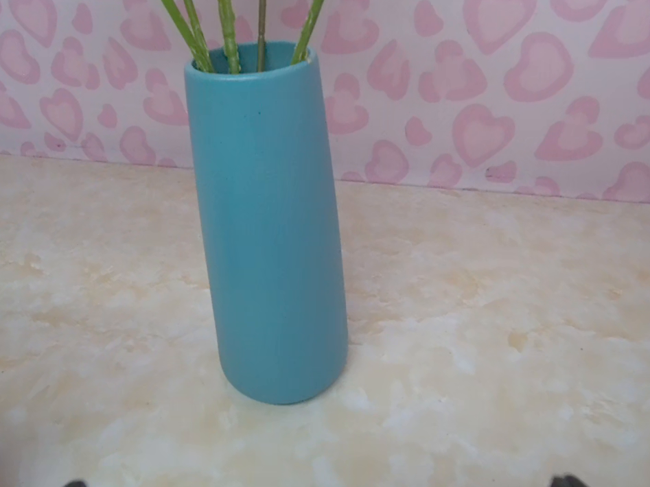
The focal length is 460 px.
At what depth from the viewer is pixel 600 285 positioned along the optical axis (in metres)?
0.425

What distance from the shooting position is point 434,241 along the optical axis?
19.28 inches

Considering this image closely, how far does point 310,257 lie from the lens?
0.276 metres

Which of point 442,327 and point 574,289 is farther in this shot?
point 574,289

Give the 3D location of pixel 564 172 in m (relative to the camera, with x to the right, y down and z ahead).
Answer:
(0.297, -0.083, 0.578)

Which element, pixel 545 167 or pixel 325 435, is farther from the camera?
pixel 545 167

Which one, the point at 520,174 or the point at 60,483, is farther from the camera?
the point at 520,174

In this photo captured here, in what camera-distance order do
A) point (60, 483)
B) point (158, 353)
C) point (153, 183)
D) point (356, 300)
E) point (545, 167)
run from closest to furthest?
point (60, 483) → point (158, 353) → point (356, 300) → point (545, 167) → point (153, 183)

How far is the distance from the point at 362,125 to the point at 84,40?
40.1 cm

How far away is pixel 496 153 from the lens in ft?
1.922

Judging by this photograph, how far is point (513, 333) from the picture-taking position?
381 mm

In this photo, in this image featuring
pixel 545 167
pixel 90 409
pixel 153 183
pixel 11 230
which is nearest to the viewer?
pixel 90 409

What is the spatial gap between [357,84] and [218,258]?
379 mm

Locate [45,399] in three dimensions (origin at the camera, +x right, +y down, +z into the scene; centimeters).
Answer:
(-20.9, 10.9, 34.1)

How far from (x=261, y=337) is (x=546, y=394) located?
207mm

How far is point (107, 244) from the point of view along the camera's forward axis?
19.86 inches

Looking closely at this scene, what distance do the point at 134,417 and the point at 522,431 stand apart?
267mm

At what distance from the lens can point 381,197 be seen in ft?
1.870

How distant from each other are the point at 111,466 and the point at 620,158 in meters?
0.601

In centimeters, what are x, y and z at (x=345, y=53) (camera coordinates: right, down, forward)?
(2.5, -21.8, 56.6)

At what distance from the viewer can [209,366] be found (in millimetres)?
361

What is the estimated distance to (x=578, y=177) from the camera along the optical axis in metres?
0.578

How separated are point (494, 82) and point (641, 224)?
21.7 centimetres
